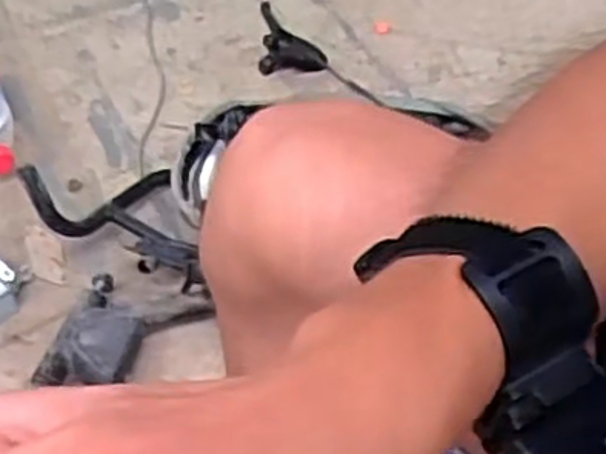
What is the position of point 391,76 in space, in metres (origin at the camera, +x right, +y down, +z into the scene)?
(0.108, -0.187, 1.163)

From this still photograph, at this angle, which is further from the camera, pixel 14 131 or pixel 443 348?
pixel 14 131

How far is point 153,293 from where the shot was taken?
0.956 m

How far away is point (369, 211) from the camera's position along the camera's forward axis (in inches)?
14.99

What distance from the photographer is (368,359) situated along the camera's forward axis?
0.884ft

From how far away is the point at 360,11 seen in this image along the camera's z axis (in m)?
1.229

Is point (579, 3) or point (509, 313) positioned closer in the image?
point (509, 313)

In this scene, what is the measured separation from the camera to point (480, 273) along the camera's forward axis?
0.975ft

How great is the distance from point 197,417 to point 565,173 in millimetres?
160

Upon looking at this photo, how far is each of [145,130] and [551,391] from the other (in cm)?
85.1

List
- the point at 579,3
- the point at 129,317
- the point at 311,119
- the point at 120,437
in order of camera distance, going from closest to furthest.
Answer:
the point at 120,437
the point at 311,119
the point at 129,317
the point at 579,3

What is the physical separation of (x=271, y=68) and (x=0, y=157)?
1.168ft

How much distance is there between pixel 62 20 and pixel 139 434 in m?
1.056

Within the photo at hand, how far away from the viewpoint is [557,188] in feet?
1.088

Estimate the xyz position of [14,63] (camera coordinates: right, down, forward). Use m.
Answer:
(-0.371, -0.210, 1.156)

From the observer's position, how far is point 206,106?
1129mm

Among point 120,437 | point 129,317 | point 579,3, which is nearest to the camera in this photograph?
point 120,437

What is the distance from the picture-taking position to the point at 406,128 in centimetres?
40.5

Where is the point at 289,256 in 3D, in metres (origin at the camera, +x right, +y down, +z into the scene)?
(-0.006, 0.012, 0.385)

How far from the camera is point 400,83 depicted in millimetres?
1148

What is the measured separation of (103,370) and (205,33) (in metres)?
0.533

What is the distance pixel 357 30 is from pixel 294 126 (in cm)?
83.8

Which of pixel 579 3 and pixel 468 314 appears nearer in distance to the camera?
pixel 468 314
